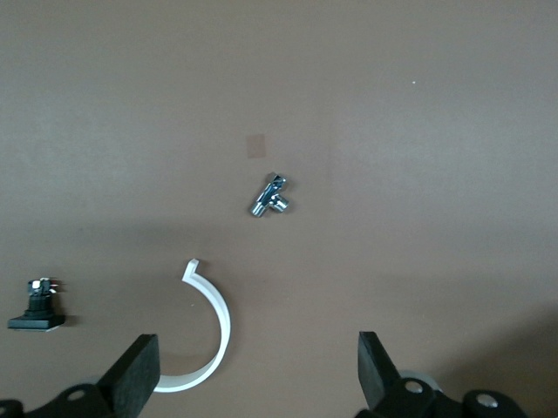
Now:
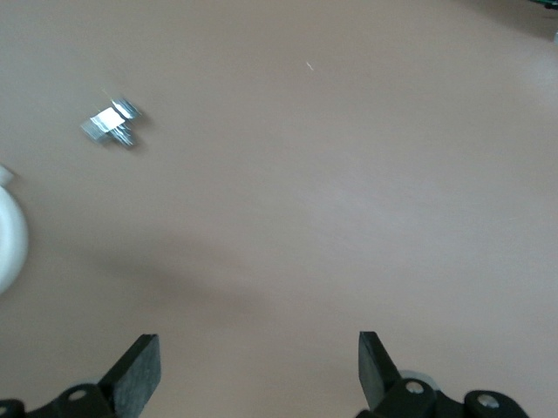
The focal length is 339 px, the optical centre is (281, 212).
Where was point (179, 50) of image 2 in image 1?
[299, 111]
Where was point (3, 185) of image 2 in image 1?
[197, 272]
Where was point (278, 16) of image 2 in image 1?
[376, 48]
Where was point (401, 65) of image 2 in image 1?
[504, 50]
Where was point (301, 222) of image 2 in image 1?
[448, 227]
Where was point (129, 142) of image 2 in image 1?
[283, 206]
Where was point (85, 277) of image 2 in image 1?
[282, 326]
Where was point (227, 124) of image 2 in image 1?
[360, 162]
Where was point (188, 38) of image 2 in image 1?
[304, 98]
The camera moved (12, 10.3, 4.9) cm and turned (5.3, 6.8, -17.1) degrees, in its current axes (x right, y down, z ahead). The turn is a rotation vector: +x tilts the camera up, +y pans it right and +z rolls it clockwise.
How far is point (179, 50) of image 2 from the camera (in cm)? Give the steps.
In image 1: (299, 111)
Lens distortion: small
Corrected for the turn = (299, 111) rotated by (-5.3, -6.8, 17.1) degrees = (283, 148)
Shift in x = 283 - 179 = 104 px
Pixels from centre = 283 - 281 = 2 px
Depth = (focal length · move right - pixels from centre · move ahead) / shift = (339 · 12 - 2 · 4.9) / 104 = (4068 - 9.8) / 104 = 4058.2 / 104 = 39.0 cm
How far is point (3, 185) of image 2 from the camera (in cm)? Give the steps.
In image 1: (197, 272)
Lens distortion: small
Corrected for the turn = (197, 272) rotated by (-5.3, -6.8, 17.1) degrees = (132, 272)
Shift in x = 132 - 3 = 129 px
Pixels from centre = 132 - 281 = -149 px
Depth = (focal length · move right - pixels from centre · move ahead) / shift = (339 · 12 - (-149) · 4.9) / 129 = (4068 - (-730.1)) / 129 = 4798.1 / 129 = 37.2 cm
